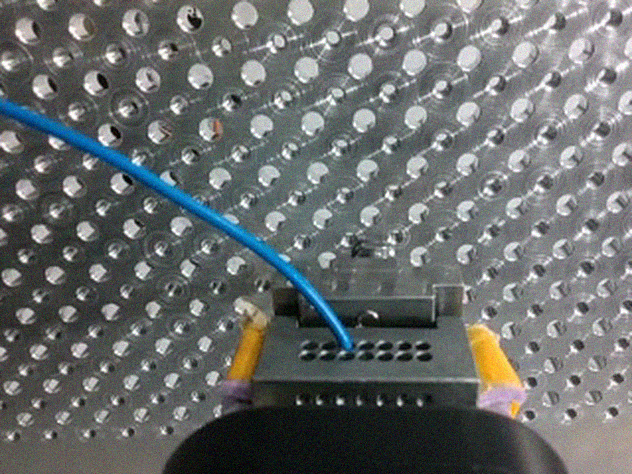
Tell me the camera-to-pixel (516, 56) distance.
21.3 centimeters
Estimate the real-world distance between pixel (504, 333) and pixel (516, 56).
12.1 centimeters
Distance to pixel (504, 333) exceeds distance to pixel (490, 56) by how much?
4.9 centimeters
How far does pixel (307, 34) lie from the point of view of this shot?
21.8 centimeters
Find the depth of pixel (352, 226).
24.7 centimeters
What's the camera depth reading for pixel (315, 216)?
24.7 centimeters
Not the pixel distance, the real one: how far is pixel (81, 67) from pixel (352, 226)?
11.8 centimeters
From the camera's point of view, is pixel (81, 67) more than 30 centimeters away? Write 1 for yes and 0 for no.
0
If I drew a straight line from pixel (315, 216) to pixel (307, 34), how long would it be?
7.1 centimeters
